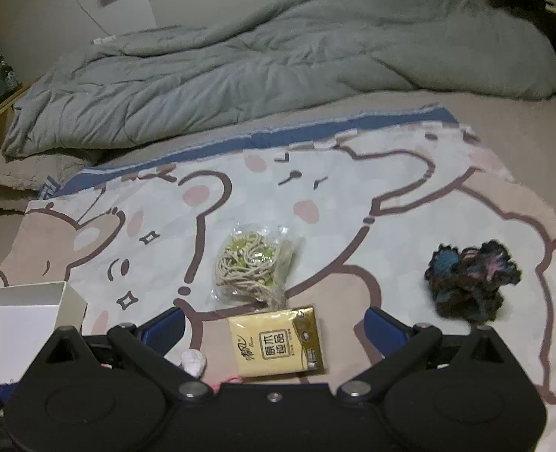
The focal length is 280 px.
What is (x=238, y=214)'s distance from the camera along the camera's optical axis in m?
0.360

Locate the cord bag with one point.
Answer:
(254, 270)

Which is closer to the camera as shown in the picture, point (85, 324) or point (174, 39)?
point (85, 324)

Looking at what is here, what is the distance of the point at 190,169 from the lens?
0.437 meters

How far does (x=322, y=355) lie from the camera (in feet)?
0.722

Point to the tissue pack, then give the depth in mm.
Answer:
(277, 345), 204 mm

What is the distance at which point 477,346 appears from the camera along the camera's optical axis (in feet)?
0.212

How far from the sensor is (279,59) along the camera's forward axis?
0.568m

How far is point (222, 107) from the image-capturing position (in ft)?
1.883

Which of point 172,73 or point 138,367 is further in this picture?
point 172,73

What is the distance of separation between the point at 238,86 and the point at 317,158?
295mm

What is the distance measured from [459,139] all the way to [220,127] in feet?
1.582

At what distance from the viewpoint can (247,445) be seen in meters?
0.039

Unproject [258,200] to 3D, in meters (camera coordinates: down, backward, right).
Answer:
(-0.034, -0.371, -0.026)

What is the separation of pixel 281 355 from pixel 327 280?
99mm

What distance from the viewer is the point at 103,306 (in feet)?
0.963

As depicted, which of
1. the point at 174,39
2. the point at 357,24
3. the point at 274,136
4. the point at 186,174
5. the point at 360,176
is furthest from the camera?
the point at 174,39

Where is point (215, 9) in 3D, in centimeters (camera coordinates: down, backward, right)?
(-80.4, -78.1, -22.7)

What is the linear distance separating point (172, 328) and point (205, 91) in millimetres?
582
